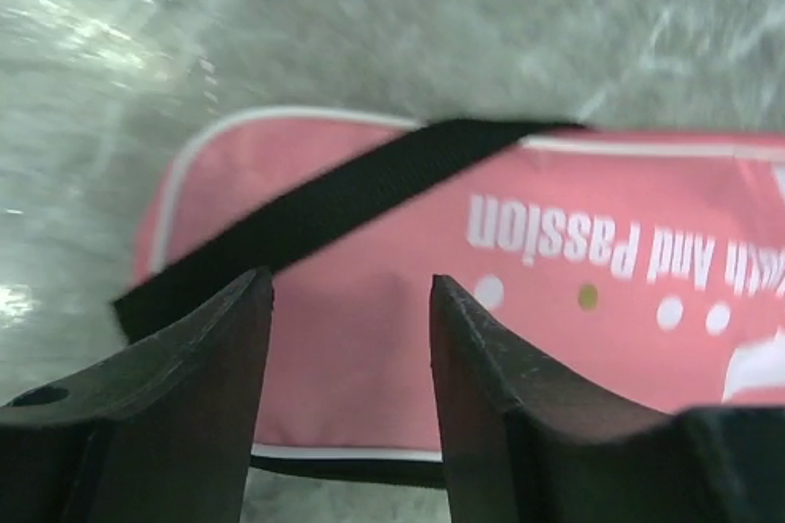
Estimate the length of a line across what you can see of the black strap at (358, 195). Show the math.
True size ≈ 13.3 cm
Opposite edges: (114, 311), (519, 119)
Size in pixels = √((519 - 114)² + (311 - 119)²) = 448 px
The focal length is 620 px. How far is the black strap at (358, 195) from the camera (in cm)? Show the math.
Depth = focal length · true size / size in pixels = 620 · 13.3 / 448 = 18.4 cm
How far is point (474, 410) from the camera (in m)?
0.085
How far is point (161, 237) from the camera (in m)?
0.160
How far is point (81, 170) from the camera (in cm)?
17.4
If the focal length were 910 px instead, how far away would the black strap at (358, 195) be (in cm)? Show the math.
Depth = focal length · true size / size in pixels = 910 · 13.3 / 448 = 27.0 cm
